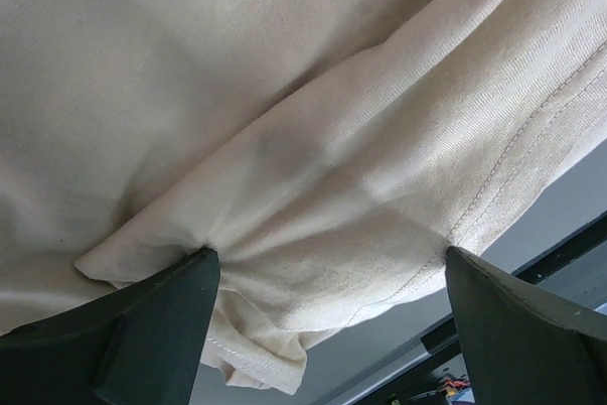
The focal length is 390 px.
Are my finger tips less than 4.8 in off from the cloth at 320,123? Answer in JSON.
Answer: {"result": true}
